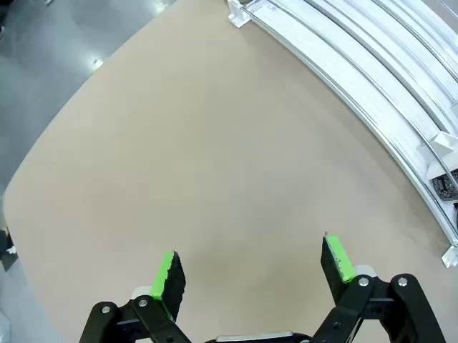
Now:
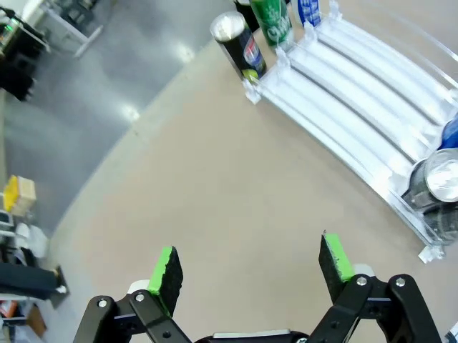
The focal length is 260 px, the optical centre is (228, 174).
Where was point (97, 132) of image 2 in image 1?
[57, 80]
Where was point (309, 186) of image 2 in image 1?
[308, 145]
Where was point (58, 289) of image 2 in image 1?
[9, 250]
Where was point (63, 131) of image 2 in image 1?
[24, 80]
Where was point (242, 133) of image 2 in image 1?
[216, 63]
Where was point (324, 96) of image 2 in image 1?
[336, 29]
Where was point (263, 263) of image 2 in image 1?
[232, 251]
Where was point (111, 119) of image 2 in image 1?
[74, 67]
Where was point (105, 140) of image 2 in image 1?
[64, 89]
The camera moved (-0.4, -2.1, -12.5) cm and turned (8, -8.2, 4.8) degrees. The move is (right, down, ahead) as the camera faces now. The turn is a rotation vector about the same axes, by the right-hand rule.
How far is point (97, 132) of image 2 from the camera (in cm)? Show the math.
In image 1: (57, 80)
Lens distortion: too large to triangulate
Depth by eye ≈ 184.6 cm
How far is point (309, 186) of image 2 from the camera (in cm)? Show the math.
In image 1: (308, 145)
Lens distortion: small
Without the rotation = (308, 145) rotated by (-8, 8.2, -4.8) degrees = (349, 172)
Shift in x = 349 − 309 = 40 px
Pixels from centre = 349 − 228 = 121 px
Depth = (focal length × move right − pixels from centre × move ahead) / shift = (260 × (-0.4) − 121 × (-12.5)) / 40 = (-104 − (-1512.5)) / 40 = 1408.5 / 40 = 35.2 cm
